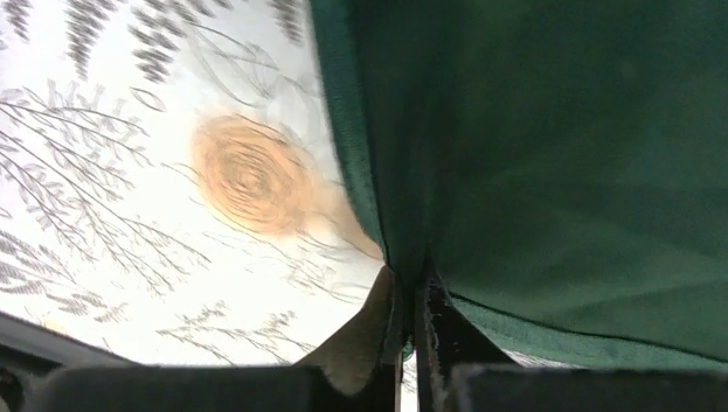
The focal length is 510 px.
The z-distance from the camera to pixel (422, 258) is 14.2 cm.
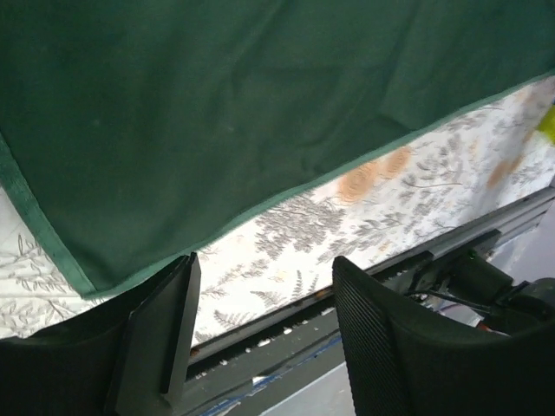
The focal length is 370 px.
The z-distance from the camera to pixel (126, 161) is 16.0 cm.
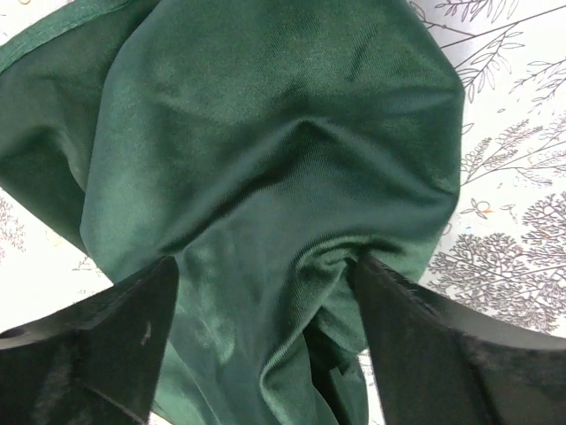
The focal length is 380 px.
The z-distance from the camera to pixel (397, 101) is 14.0 cm.
